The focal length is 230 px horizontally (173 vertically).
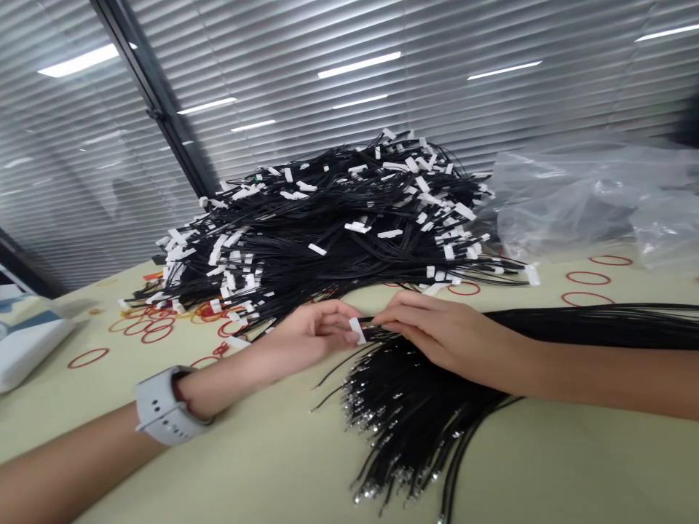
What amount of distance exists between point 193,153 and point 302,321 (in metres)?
0.642

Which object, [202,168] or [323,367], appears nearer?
[323,367]

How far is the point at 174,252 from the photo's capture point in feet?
1.238

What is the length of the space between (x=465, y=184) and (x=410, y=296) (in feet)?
0.882

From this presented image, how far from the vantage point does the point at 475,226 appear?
1.463ft

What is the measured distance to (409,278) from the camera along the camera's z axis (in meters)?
0.328

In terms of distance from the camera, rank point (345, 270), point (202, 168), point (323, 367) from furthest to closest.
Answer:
point (202, 168) → point (345, 270) → point (323, 367)

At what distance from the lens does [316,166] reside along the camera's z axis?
1.389ft

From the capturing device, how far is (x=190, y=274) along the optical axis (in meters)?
0.373

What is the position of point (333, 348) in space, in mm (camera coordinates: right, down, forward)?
(-14, 96, 193)

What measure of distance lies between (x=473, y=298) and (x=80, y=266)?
1.392 meters

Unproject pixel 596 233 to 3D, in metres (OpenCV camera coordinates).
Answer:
(0.340, -0.052, 0.356)

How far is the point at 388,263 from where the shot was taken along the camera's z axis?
0.313m

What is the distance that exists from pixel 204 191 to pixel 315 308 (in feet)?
1.927

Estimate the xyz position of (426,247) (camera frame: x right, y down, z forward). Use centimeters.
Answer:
(10.3, -2.5, 32.3)

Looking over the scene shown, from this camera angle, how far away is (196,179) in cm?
55.1

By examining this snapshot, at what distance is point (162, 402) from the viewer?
134 millimetres

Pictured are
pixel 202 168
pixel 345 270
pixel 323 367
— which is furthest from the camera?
pixel 202 168

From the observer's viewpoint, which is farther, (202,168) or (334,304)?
(202,168)

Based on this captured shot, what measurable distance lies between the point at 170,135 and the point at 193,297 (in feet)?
1.692

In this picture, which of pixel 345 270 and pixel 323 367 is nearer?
pixel 323 367

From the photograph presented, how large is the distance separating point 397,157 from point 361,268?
13.27 inches

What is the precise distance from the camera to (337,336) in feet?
0.688
